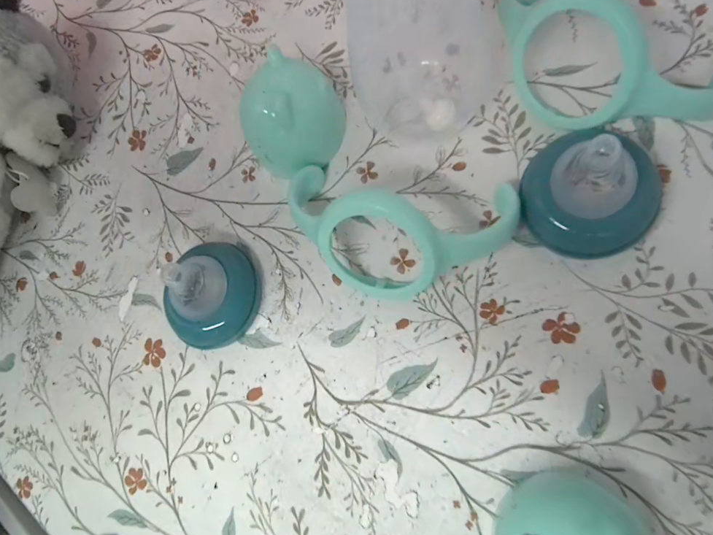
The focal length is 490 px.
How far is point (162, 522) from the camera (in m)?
0.306
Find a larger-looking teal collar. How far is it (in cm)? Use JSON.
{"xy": [588, 217], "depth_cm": 24.8}
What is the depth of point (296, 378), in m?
0.302
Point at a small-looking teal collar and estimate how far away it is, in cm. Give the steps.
Pixel: (214, 309)
Opposite edges: (162, 298), (261, 293)
Apparent span = √((261 − 162)² + (298 − 293)²) = 99 px
Actual span ≈ 6.2 cm
Depth = focal length × actual span ÷ apparent span = 490 × 6.2 ÷ 99 = 30.7 cm
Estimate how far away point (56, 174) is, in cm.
41.2
